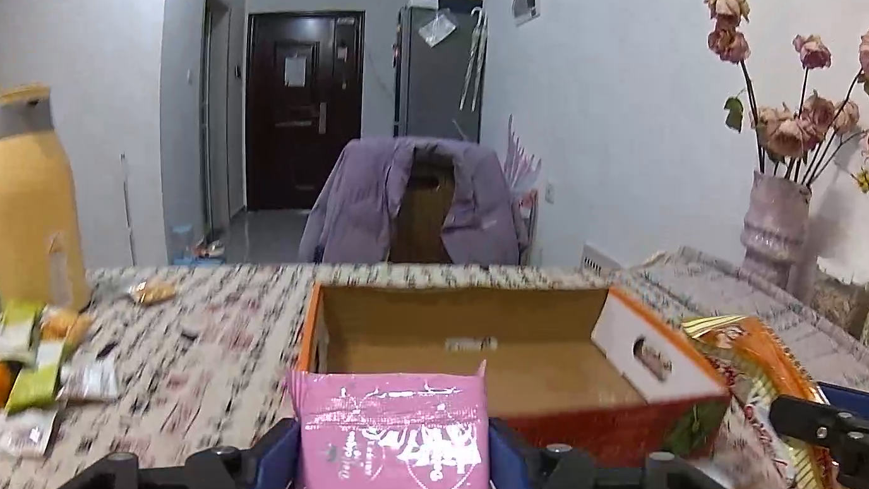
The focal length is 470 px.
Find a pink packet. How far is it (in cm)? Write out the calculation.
Pixel: (395, 448)
Opposite edges: (299, 462), (488, 458)
Size in pixels = sqrt((488 - 299)**2 + (462 - 458)**2) = 189 px
Physical size ~ 5.6 cm
Depth = focal length * physical size / size in pixels = 470 * 5.6 / 189 = 13.9 cm
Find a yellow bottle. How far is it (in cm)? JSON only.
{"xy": [29, 203], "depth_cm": 43.8}
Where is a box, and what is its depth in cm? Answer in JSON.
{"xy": [580, 369], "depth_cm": 46.3}
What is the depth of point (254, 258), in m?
3.241
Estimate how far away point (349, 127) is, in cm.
451.3
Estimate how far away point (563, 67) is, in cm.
171.2
